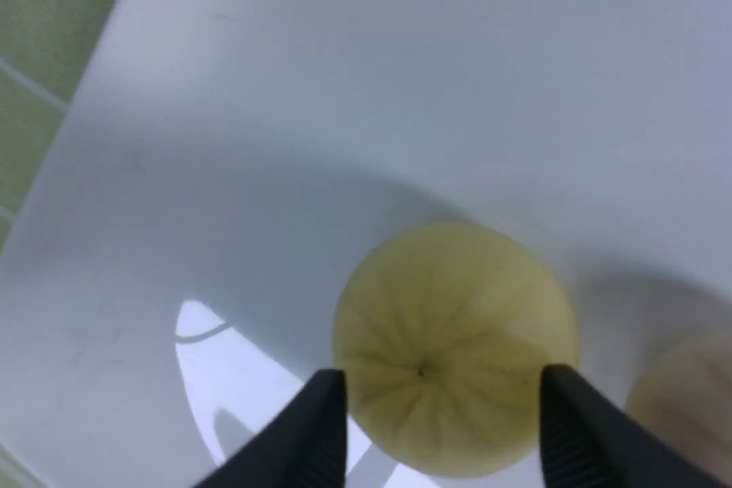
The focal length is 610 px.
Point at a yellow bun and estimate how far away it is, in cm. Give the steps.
Position in the image: (454, 314)
Edge pixels: (394, 456), (506, 237)
Size in the image = √((506 − 394)² + (456 − 237)²) = 246 px
Physical size ≈ 5.3 cm
Distance = focal length × physical size / size in the image = 610 × 5.3 / 246 = 13.1 cm
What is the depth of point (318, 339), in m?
0.169
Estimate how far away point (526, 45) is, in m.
0.145
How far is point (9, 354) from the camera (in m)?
0.190
